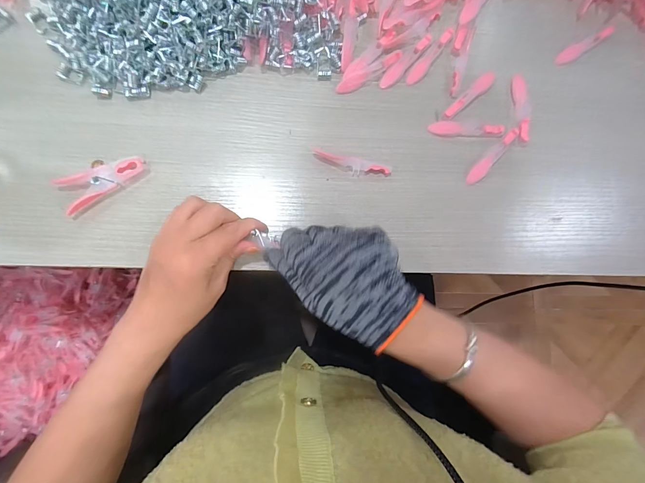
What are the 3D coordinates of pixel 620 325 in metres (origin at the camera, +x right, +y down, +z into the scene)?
(1.053, 0.298, 1.147)

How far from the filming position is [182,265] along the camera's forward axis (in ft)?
0.789

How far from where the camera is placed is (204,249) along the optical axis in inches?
9.84

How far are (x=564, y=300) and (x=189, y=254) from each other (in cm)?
135.0

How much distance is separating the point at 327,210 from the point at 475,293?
0.947 m

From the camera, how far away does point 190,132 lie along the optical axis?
31.7 cm

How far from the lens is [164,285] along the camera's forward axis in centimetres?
24.7

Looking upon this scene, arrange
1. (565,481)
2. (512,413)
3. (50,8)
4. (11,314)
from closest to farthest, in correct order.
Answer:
(565,481) < (512,413) < (50,8) < (11,314)

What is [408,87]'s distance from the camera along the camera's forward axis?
13.51 inches

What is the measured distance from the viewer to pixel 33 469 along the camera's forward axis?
0.252m

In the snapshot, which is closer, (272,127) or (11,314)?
(272,127)

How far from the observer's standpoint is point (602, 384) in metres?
1.122

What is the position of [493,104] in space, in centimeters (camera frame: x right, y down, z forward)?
(18.2, -14.7, 34.7)

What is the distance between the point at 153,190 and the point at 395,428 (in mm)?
296

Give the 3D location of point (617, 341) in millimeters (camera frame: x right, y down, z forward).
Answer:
(1041, 355, 1142)

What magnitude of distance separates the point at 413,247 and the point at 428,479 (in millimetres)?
188

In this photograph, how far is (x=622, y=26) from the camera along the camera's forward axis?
372 mm

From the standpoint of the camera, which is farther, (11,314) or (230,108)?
(11,314)

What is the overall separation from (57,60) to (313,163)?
10.34 inches

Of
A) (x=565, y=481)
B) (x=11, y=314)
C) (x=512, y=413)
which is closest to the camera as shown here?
(x=565, y=481)

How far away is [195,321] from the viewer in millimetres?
273

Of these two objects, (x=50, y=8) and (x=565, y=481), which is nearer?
(x=565, y=481)

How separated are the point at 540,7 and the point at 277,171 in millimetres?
355
